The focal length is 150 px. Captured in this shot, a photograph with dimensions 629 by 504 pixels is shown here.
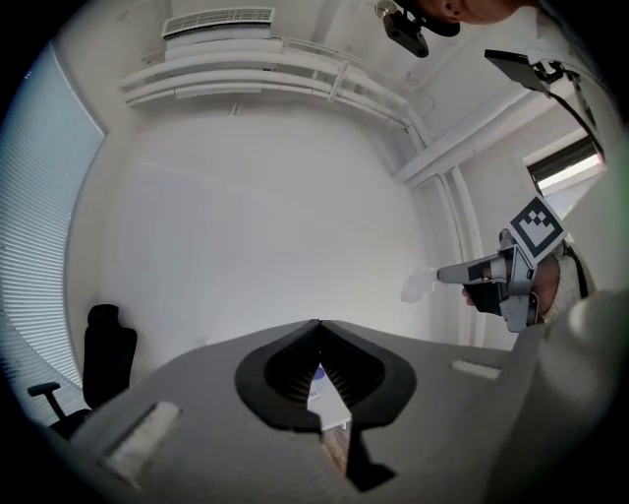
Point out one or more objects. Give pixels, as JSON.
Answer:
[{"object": "wipe", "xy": [418, 286]}]

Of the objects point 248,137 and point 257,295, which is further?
point 248,137

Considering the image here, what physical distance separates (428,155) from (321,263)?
1.241 metres

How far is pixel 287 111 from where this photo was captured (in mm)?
1119

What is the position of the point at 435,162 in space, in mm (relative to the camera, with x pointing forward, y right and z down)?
(965, 1034, -738)

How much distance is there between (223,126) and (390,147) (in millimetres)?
1765

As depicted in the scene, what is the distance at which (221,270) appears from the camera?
74.6 centimetres

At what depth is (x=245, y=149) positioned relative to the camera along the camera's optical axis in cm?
92.2

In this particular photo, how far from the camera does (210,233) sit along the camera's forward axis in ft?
2.495

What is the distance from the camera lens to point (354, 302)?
947mm

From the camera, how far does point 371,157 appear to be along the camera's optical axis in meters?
1.301

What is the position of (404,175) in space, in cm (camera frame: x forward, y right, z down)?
(122.6, 85.6, -70.3)

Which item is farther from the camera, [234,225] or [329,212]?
[329,212]

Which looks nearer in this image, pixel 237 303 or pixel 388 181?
pixel 237 303

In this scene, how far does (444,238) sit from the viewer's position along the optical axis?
1.207 metres

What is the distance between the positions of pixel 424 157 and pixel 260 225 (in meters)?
1.395

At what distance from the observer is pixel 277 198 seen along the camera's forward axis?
3.039ft

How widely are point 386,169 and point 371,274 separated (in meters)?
1.083
